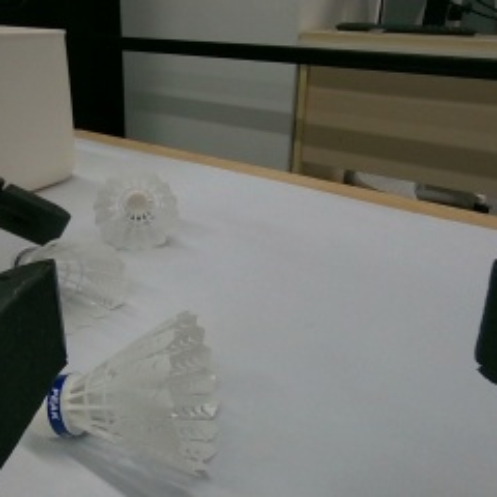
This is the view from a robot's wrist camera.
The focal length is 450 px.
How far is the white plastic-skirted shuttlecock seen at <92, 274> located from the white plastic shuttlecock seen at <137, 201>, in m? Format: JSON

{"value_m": 0.080}

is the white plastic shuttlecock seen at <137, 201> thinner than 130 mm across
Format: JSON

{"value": true}

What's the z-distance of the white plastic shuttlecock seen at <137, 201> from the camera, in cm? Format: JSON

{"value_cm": 34.4}

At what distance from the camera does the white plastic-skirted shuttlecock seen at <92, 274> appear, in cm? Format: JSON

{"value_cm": 28.6}

